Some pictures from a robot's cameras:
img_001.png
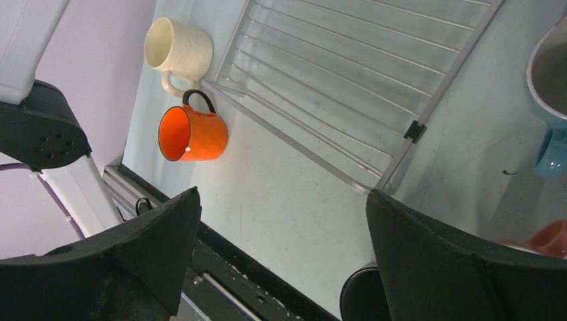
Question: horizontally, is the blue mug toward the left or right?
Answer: right

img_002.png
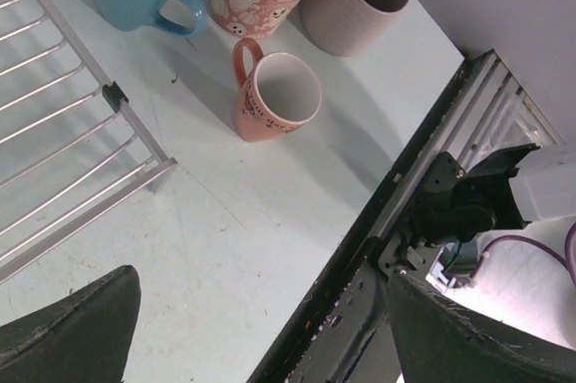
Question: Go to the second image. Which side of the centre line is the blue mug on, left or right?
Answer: left

